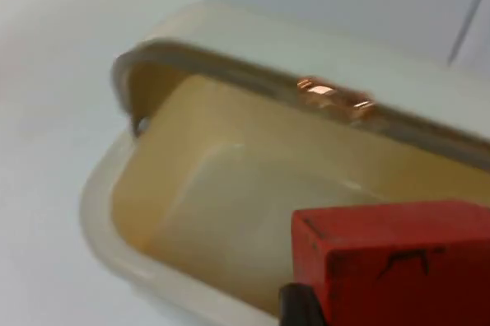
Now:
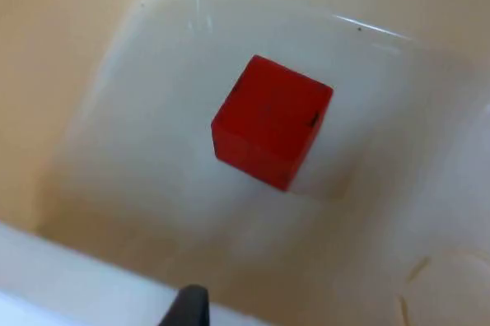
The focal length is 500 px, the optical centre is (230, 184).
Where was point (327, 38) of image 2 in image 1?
[323, 183]
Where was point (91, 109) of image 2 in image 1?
[178, 210]
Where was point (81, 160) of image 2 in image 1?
[169, 240]
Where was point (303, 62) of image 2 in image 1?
[308, 196]
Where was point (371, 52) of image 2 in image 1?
[349, 194]
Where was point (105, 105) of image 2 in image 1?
[185, 209]
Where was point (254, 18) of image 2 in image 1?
[280, 167]
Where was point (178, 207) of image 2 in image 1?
[224, 274]
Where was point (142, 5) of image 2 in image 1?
[214, 153]
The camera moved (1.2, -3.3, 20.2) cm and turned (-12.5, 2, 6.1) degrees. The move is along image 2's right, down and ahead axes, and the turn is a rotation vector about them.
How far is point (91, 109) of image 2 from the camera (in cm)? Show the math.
In image 1: (178, 210)
Lens distortion: small
Corrected for the turn = (178, 210) rotated by (12.5, -2, -6.1) degrees = (157, 107)
Disparity in x = 157 - 91 = 66 px
Pixels from centre = 157 - 230 = -73 px
Depth = (focal length * move right - pixels from centre * move ahead) / disparity = (500 * 1.2 - (-73) * 20.2) / 66 = (600 - (-1474.6)) / 66 = 2074.6 / 66 = 31.4 cm
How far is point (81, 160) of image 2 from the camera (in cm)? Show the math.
In image 1: (169, 240)
Lens distortion: small
Corrected for the turn = (169, 240) rotated by (12.5, -2, -6.1) degrees = (152, 138)
Disparity in x = 152 - 81 = 71 px
Pixels from centre = 152 - 230 = -78 px
Depth = (focal length * move right - pixels from centre * move ahead) / disparity = (500 * 1.2 - (-78) * 20.2) / 71 = (600 - (-1575.6)) / 71 = 2175.6 / 71 = 30.6 cm
